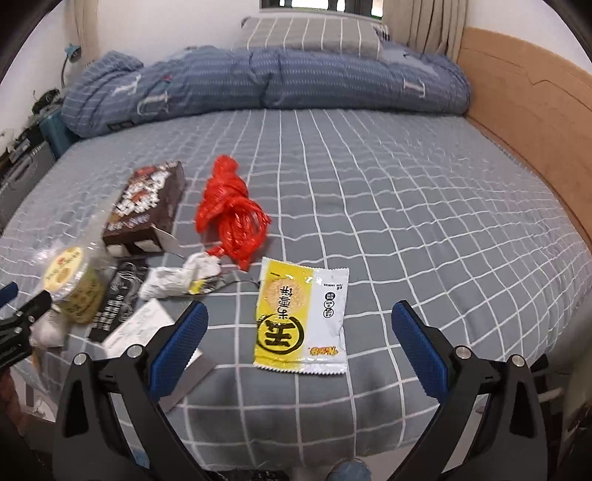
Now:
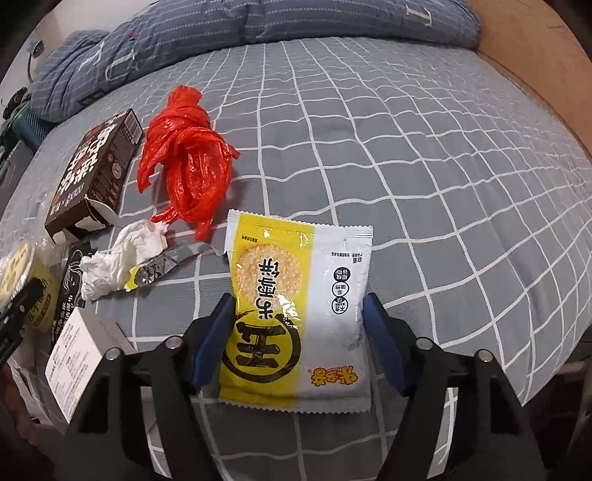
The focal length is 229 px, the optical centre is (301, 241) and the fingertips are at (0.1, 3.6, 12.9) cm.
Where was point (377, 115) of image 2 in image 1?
[361, 195]
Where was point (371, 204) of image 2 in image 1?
[349, 259]
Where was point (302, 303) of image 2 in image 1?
[305, 311]
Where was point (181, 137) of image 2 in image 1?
[232, 202]
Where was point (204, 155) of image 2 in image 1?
[247, 217]
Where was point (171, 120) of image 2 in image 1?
[223, 187]
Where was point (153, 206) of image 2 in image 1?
[202, 243]
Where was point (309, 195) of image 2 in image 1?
[310, 250]
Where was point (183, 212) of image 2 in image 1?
[230, 252]
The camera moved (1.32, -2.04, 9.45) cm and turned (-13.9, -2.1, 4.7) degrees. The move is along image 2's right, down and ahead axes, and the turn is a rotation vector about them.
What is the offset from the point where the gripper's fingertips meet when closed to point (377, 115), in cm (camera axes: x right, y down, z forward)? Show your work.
Same point in image 1: (361, 195)
Lens distortion: too large to triangulate
Depth by eye ≈ 21.2 cm
Right of the camera ≈ 8.2 cm
Down from the camera ≈ -13.6 cm
From the fingertips = (right, down, depth) − fingertips = (8.2, -13.6, 21.2) − (0.1, 3.6, 12.9) = (8.1, -17.2, 8.3) cm
Between the fingers? no
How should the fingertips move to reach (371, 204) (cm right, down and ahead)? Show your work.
Same point in image 1: (349, 259)
Lens distortion: too large to triangulate
Depth by eye ≈ 15.7 cm
Right of the camera ≈ 5.0 cm
Down from the camera ≈ -2.6 cm
From the fingertips = (right, down, depth) − fingertips = (5.0, -2.6, 15.7) − (0.1, 3.6, 12.9) = (4.9, -6.2, 2.8) cm
Between the fingers? no
